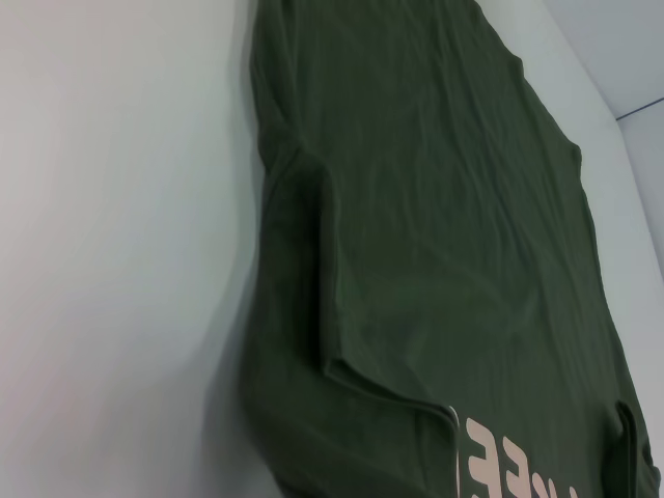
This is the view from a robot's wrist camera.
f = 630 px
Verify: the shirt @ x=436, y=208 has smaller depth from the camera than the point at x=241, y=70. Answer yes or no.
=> no
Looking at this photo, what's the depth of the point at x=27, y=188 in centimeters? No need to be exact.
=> approximately 18 cm
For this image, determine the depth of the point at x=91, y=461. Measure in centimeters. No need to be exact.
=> approximately 17 cm
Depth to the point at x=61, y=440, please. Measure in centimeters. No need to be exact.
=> approximately 17 cm
